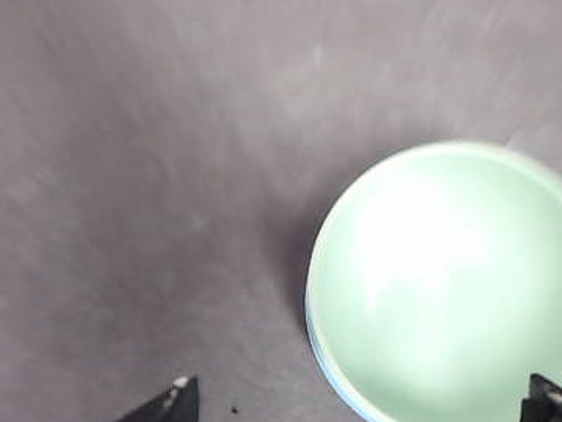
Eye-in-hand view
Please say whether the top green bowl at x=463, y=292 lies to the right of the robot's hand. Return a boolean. true
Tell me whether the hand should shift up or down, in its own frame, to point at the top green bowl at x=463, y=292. down
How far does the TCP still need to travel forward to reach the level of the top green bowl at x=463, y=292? 248 mm
